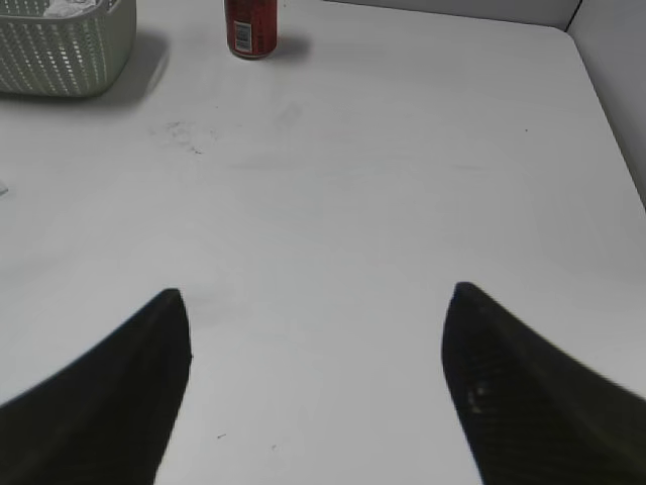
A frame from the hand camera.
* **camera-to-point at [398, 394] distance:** 31.8 cm
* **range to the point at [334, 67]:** 53.1 cm
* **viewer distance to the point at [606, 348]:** 35.0 cm
